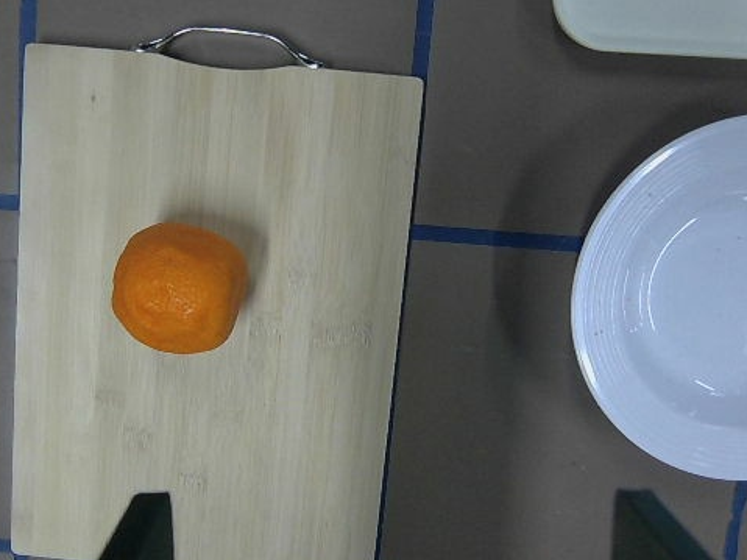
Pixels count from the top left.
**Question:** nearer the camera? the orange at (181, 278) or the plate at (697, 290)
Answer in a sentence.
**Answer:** Of the orange at (181, 278) and the plate at (697, 290), the lower depth value goes to the orange.

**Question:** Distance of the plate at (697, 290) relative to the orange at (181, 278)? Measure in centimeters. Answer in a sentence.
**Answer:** As the crow flies, the orange at (181, 278) to the plate at (697, 290) is 31.7 centimeters.

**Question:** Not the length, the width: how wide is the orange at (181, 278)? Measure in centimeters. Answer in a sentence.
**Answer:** The span of the orange at (181, 278) from edge to edge is 7.1 centimeters.

